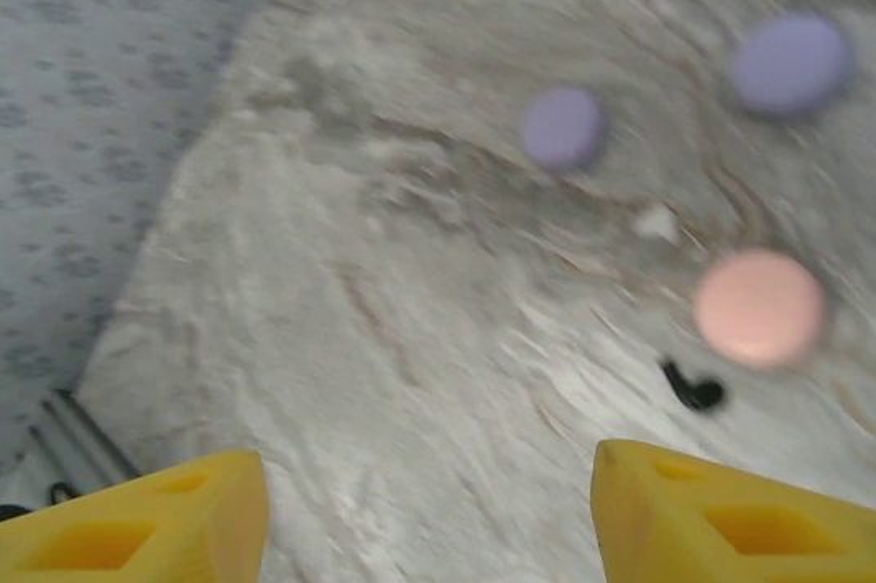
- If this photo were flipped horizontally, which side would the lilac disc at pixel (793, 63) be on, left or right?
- Left.
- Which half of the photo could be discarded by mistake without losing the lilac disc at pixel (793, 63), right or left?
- Left.
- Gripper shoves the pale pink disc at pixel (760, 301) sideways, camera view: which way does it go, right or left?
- Right.
